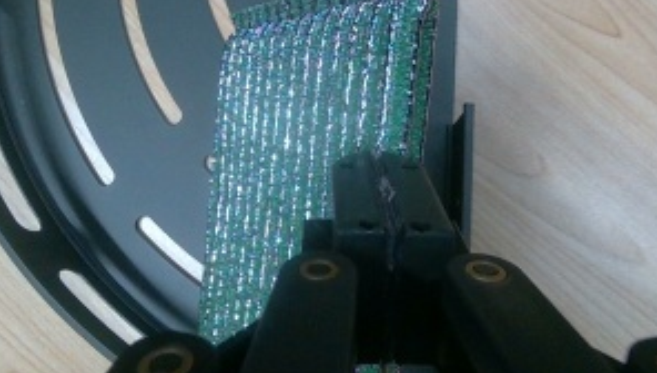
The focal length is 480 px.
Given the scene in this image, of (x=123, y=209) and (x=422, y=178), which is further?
(x=123, y=209)

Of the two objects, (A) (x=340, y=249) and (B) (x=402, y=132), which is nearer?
(A) (x=340, y=249)

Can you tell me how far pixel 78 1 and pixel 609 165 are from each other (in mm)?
243

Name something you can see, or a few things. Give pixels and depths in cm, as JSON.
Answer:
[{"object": "tray", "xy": [45, 18], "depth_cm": 22.0}]

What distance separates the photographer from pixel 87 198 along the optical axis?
0.21 meters

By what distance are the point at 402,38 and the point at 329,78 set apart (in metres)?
0.03

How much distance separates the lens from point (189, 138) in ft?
0.69

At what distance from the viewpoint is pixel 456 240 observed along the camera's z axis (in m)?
0.08

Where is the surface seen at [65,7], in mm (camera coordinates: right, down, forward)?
(-122, -83, 220)

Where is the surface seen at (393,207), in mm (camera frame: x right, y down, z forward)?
(12, 4, 89)

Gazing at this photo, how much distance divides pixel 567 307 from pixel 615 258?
1.08 inches

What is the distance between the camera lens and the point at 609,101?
195mm

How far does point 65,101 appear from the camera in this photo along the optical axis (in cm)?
21.7

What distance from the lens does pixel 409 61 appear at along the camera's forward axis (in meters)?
0.12

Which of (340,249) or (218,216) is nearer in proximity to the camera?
(340,249)

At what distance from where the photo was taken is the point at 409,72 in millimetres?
116

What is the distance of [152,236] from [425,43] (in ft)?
0.48

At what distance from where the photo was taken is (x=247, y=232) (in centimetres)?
16.4
